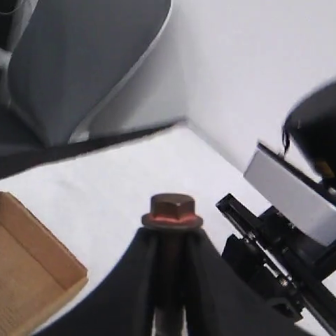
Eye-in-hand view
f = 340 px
Prompt: Does the white bench at (151, 161) or the cardboard box at (54, 262) sit farther from the camera?
Response: The white bench.

Prompt: Does the hex-head bolt at (173, 212) or pixel (294, 173) sit farther from the camera?
Response: Pixel (294, 173).

Prompt: Does pixel (67, 235) or pixel (140, 43) sit farther from the camera?
Response: Pixel (140, 43).

